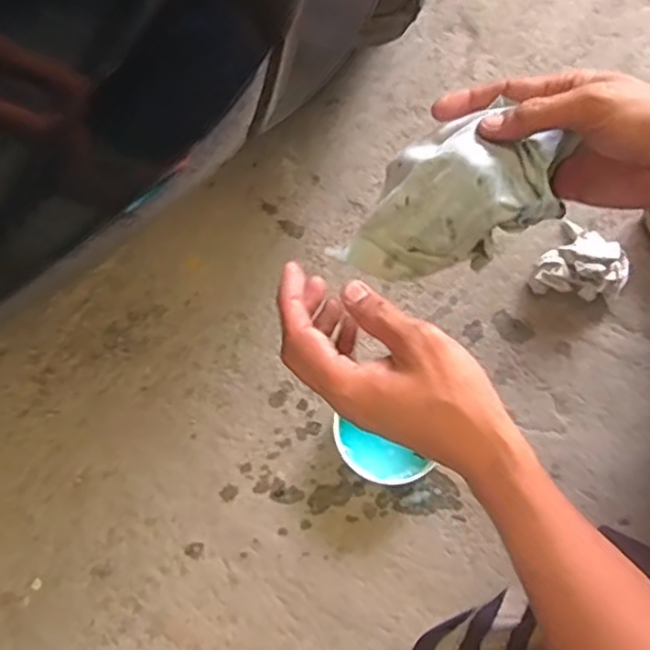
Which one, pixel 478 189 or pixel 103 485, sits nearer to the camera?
pixel 478 189

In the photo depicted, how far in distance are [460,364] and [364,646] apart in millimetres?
447

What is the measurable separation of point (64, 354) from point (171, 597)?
0.294 meters

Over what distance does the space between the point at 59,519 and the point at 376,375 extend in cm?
51.6

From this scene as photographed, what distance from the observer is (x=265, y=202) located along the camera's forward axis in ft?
2.661

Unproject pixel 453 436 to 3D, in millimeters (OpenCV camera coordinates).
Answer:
(70, 60, 365)

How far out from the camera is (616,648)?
33.8 centimetres

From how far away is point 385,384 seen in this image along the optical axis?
368 millimetres

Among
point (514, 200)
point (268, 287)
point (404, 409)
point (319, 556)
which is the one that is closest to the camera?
point (404, 409)

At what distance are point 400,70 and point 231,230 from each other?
11.66 inches

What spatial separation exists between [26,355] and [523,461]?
60.6cm

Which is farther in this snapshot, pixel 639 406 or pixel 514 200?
pixel 639 406

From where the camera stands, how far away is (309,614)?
700mm

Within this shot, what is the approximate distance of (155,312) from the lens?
0.779 metres

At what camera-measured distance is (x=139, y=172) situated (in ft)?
1.346

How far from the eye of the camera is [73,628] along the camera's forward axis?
0.708 metres

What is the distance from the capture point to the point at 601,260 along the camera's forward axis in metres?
0.740

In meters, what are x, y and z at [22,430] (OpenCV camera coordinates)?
(-0.338, 0.118, 0.753)

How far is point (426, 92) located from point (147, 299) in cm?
42.5

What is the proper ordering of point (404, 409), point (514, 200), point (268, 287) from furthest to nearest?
point (268, 287)
point (514, 200)
point (404, 409)

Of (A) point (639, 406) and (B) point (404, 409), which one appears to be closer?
(B) point (404, 409)

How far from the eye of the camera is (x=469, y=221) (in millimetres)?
422

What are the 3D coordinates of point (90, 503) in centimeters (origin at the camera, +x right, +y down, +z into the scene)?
(-25.5, 19.3, 73.0)
